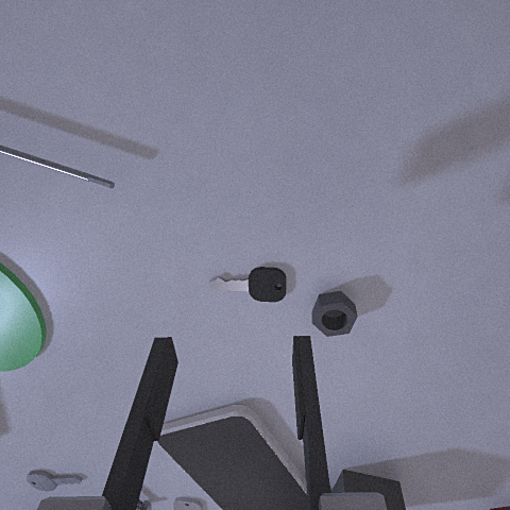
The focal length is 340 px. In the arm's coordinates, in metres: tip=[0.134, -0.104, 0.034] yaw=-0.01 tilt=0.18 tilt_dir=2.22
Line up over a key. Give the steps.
Key: at (256, 284)
Where the gripper would land: (253, 278)
Offset right in the picture ~ 0.001 m
Offset up in the picture ~ -0.004 m
Picture right, in the arm's axes = (cos(yaw), sin(yaw)) = (cos(-0.01), sin(-0.01)) = (1.000, -0.010)
Picture up, in the arm's axes = (-sin(yaw), cos(yaw)) = (0.010, 1.000)
Move = offset right * picture right + offset up * picture up = 0.001 * (1.000, -0.010) + (-0.004) * (0.010, 1.000) = (0.001, -0.004) m
New position = tip + move = (0.134, -0.104) + (0.001, -0.004) = (0.135, -0.108) m
Length of the move = sqrt(0.001**2 + (-0.004)**2) = 0.004 m
Lined up before the move (within 0.02 m)? 0.004 < 0.02, so yes
